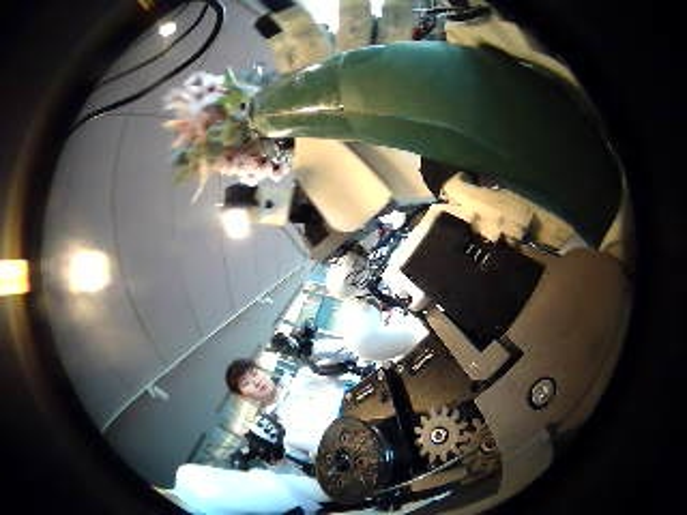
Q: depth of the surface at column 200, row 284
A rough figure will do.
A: approx. 127 cm
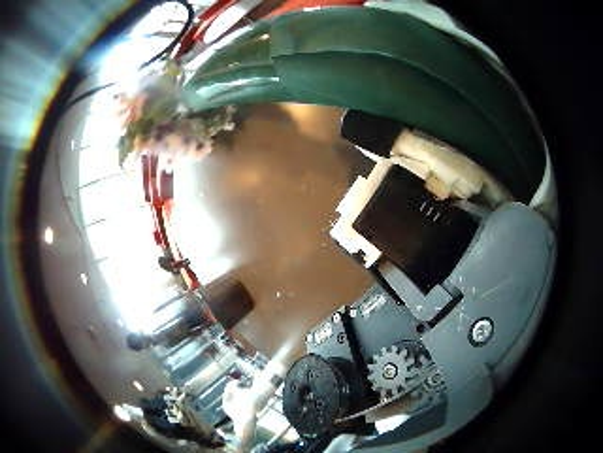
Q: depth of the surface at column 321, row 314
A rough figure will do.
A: approx. 19 cm
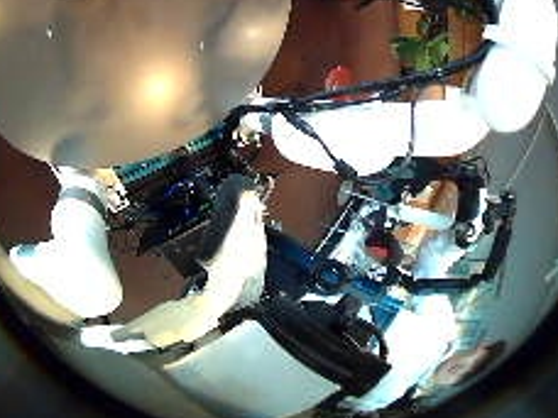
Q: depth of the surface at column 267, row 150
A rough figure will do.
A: approx. 157 cm
